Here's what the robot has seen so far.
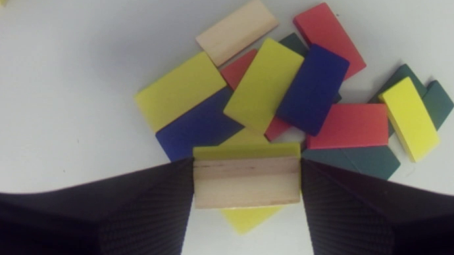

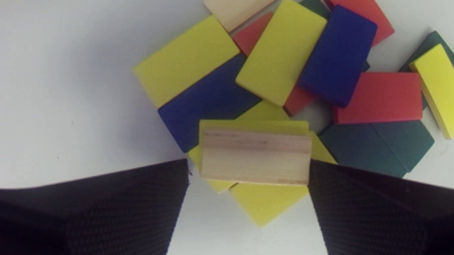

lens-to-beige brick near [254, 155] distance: 0.119 meters.
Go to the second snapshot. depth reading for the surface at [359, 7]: 0.120 meters.
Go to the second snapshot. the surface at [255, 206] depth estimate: 0.120 meters.
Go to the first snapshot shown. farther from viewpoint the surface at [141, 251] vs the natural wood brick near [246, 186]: The natural wood brick near [246, 186].
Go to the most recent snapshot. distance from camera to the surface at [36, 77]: 0.130 meters.
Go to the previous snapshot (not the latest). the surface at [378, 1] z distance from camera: 0.152 meters.
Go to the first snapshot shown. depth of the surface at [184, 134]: 0.141 meters.
